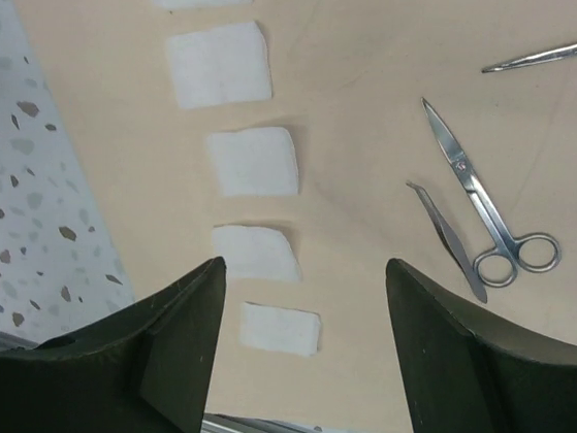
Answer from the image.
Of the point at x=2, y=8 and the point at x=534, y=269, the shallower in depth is the point at x=534, y=269.
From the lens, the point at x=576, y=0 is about nineteen centimetres away.
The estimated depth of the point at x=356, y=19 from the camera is twenty-three centimetres.
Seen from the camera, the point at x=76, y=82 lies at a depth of thirty-one centimetres.
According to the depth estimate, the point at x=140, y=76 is twenty-nine centimetres from the camera.
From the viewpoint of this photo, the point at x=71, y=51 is thirty centimetres away.
